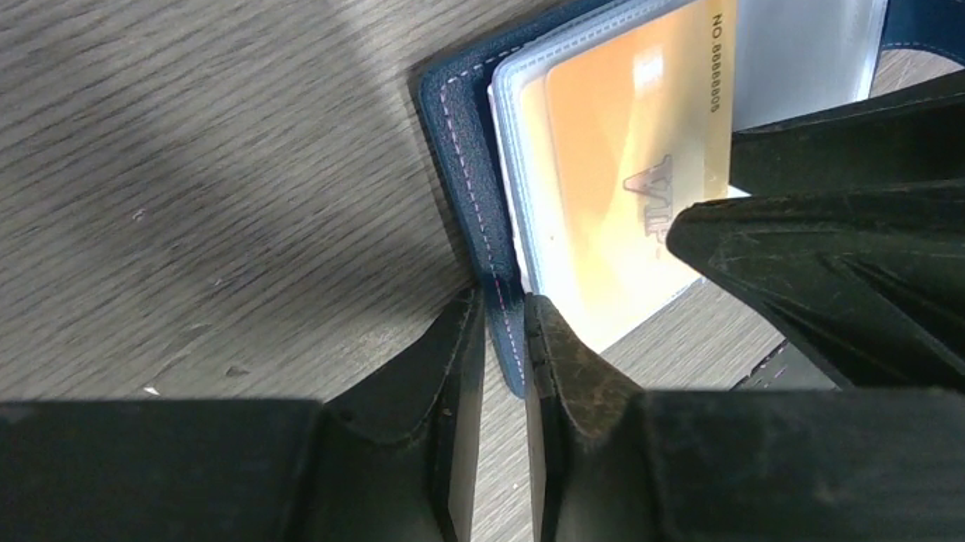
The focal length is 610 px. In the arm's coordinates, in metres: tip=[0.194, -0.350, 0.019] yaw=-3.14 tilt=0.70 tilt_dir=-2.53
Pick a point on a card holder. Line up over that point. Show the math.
Card holder: at (922, 7)
Where the gripper would land: (497, 301)
Gap right in the image ~ 0.148 m
Gap up in the image ~ 0.060 m
Image right, in the arm's axes = (cos(yaw), sin(yaw)) = (cos(-3.14), sin(-3.14)) = (-1.000, -0.002)
Image up, in the arm's axes = (-sin(yaw), cos(yaw)) = (0.002, -1.000)
Move = gap right * image right + gap up * image up = 0.148 * (-1.000, -0.002) + 0.060 * (0.002, -1.000) = (-0.148, -0.060) m
Target = tip + move = (0.194, -0.350) + (-0.148, -0.060) = (0.046, -0.410) m
Distance to move = sqrt((-0.148)**2 + (-0.060)**2) = 0.160 m
Lined up already (within 0.02 m)? 0.160 >= 0.02, so no
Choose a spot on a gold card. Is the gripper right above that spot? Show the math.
Gold card: at (637, 96)
Where the gripper would land: (497, 301)
Gap right in the image ~ 0.031 m
Gap up in the image ~ 0.049 m
Image right, in the arm's axes = (cos(yaw), sin(yaw)) = (cos(-3.14), sin(-3.14)) = (-1.000, -0.002)
Image up, in the arm's axes = (-sin(yaw), cos(yaw)) = (0.002, -1.000)
Move = gap right * image right + gap up * image up = 0.031 * (-1.000, -0.002) + 0.049 * (0.002, -1.000) = (-0.031, -0.049) m
Target = tip + move = (0.194, -0.350) + (-0.031, -0.049) = (0.163, -0.399) m
Distance to move = sqrt((-0.031)**2 + (-0.049)**2) = 0.058 m
Lined up (within 0.02 m)? 0.058 >= 0.02, so no
